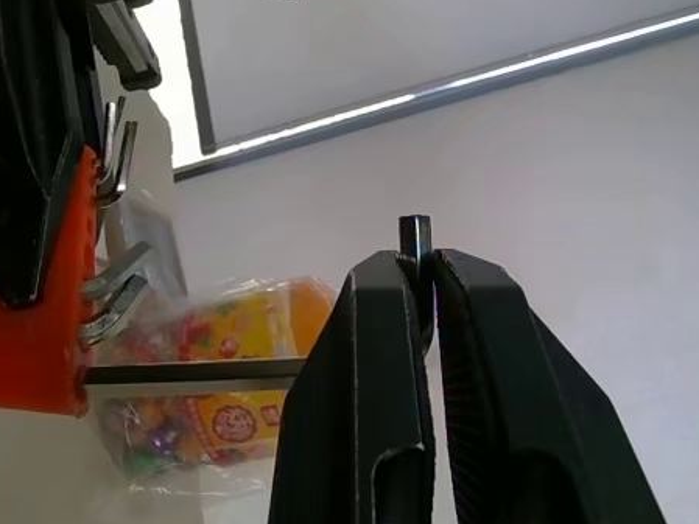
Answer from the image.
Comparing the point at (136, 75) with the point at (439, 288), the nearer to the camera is the point at (439, 288).
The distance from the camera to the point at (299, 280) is 21.0 inches.
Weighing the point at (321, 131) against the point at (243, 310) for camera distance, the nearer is the point at (243, 310).
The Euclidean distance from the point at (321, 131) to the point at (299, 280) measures 19.7 inches.
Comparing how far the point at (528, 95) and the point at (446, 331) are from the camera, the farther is the point at (528, 95).
